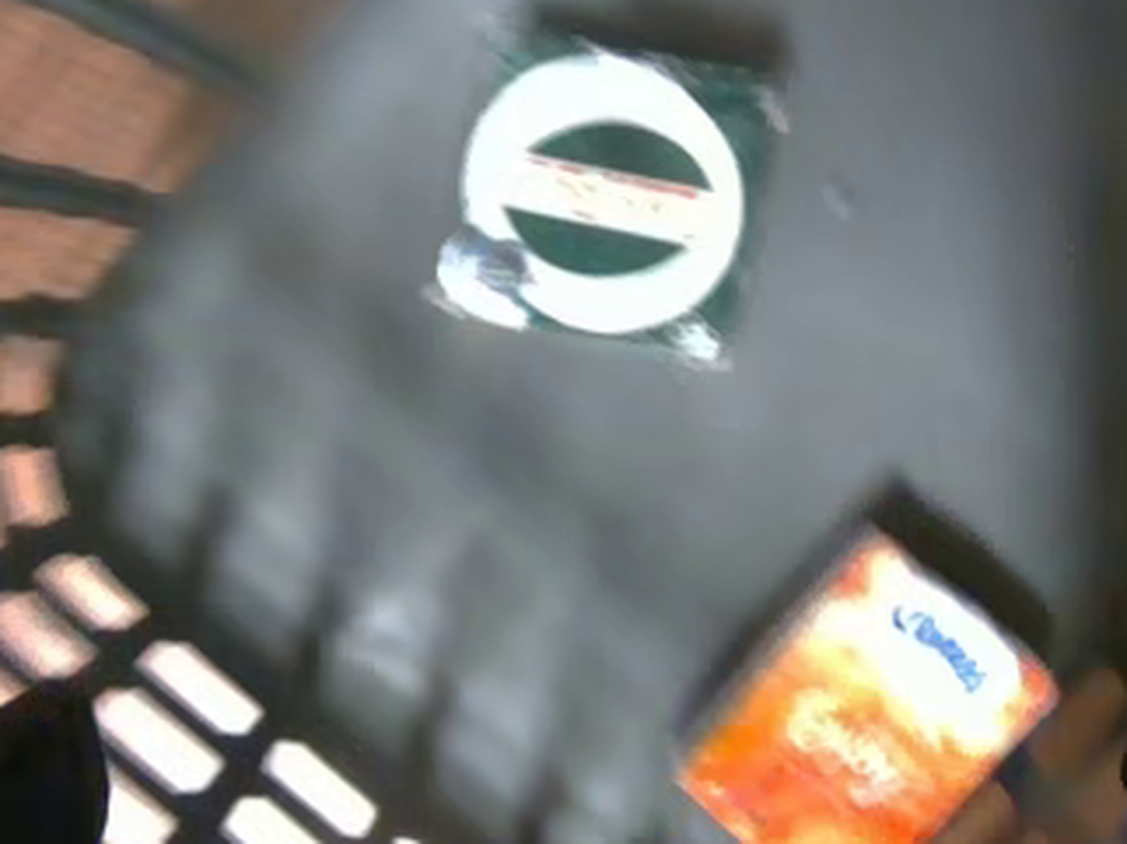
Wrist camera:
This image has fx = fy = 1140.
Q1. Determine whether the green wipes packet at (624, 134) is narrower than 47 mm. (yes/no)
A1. No

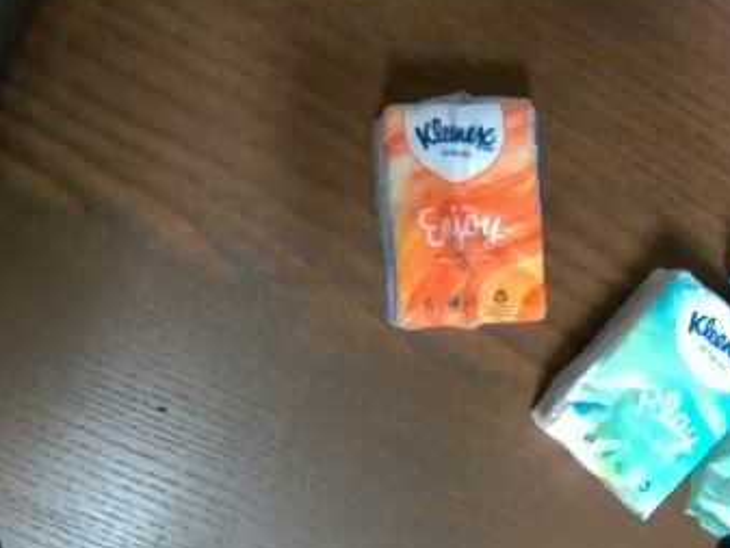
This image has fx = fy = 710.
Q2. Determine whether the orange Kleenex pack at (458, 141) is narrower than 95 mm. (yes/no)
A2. Yes

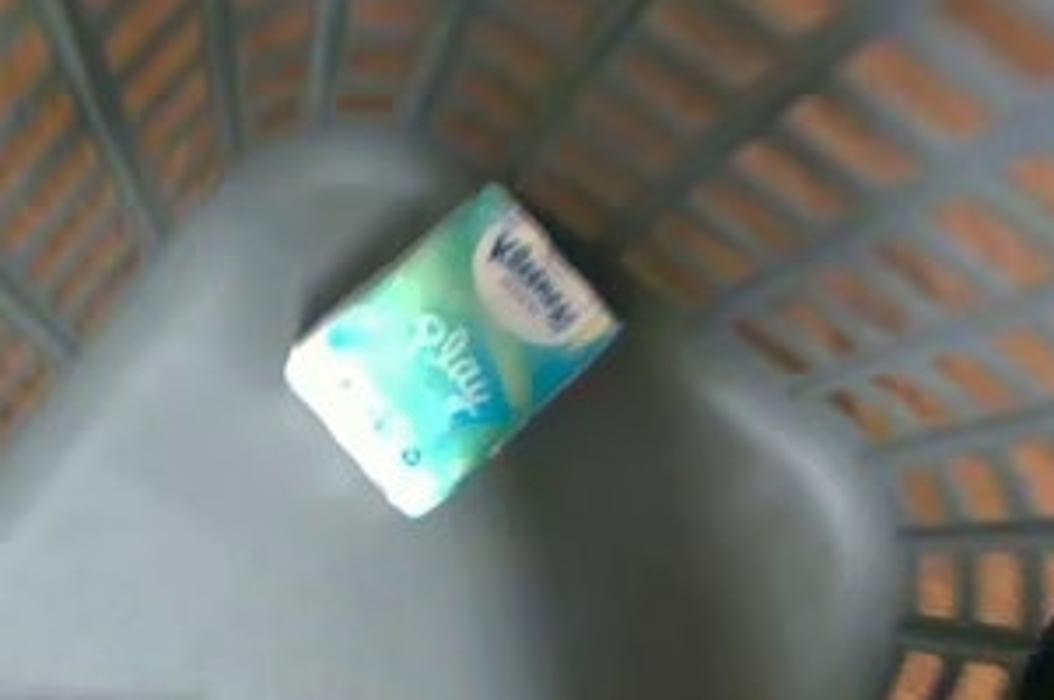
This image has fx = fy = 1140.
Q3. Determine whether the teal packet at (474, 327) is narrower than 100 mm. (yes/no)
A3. Yes

